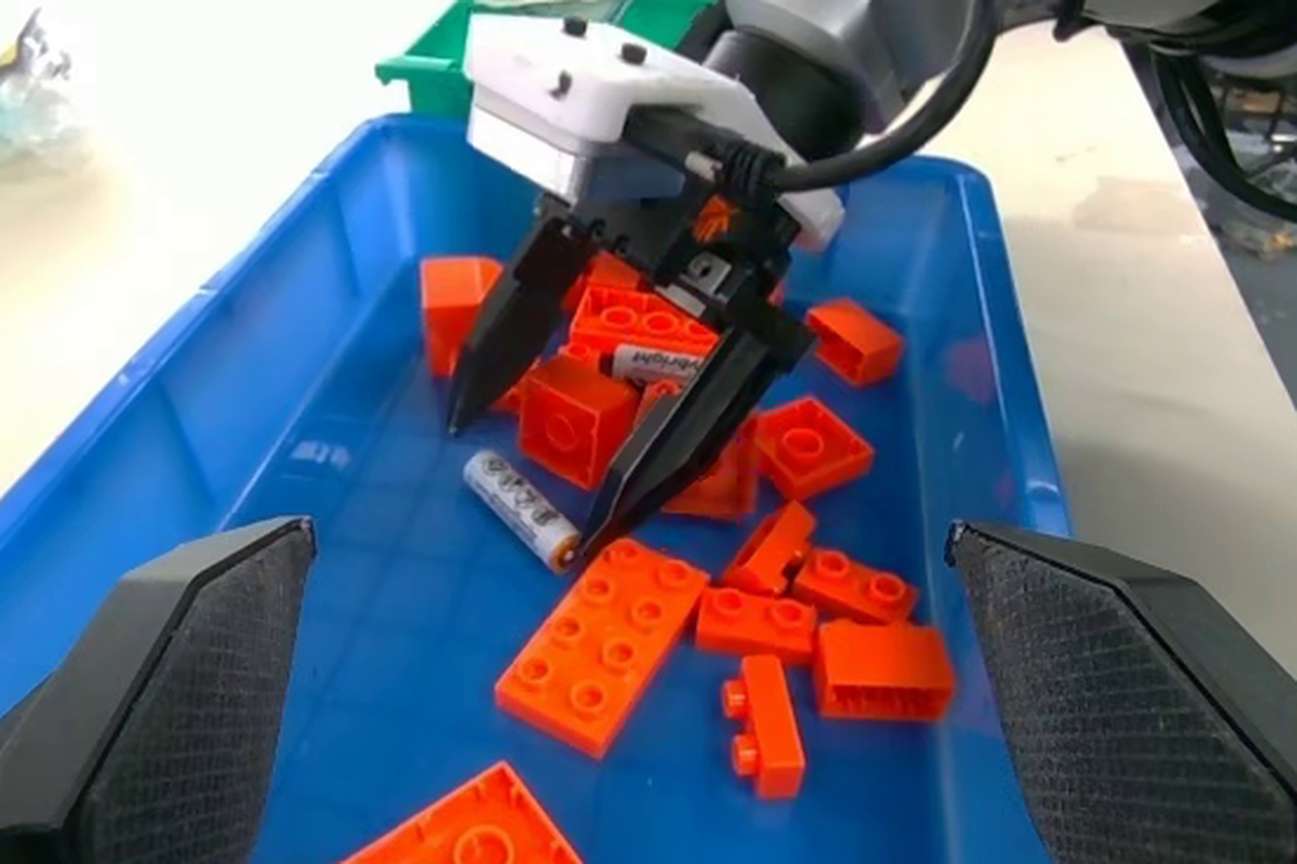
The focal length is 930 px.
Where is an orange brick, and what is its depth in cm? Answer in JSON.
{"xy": [577, 681], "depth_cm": 22.1}
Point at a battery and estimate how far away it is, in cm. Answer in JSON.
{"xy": [504, 488], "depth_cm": 26.8}
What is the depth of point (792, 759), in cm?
20.1
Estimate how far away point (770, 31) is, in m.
0.228
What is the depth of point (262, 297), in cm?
27.9
